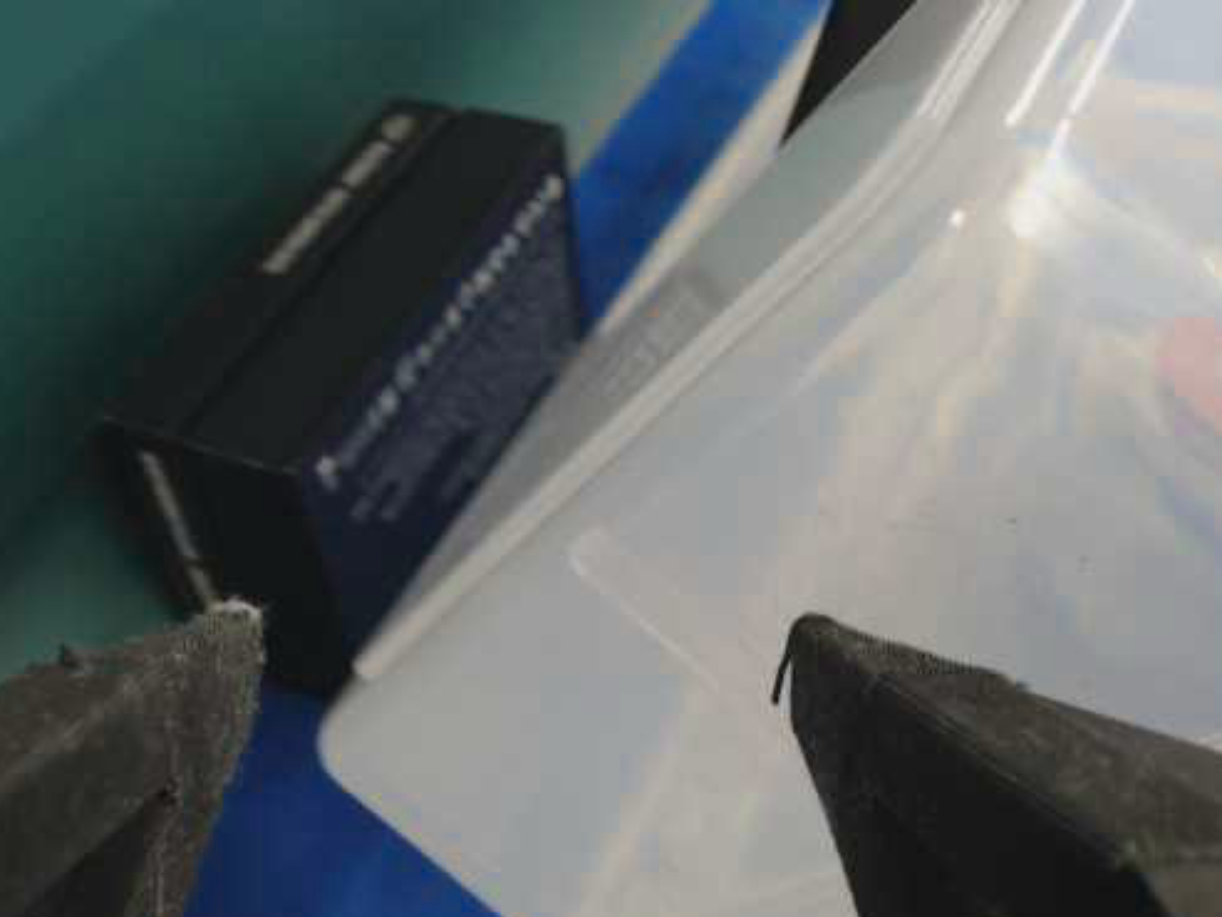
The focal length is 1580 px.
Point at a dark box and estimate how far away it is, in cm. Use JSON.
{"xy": [311, 427], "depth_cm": 32.9}
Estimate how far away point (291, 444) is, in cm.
32.6
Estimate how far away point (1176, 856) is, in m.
0.09
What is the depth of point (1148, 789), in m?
0.10
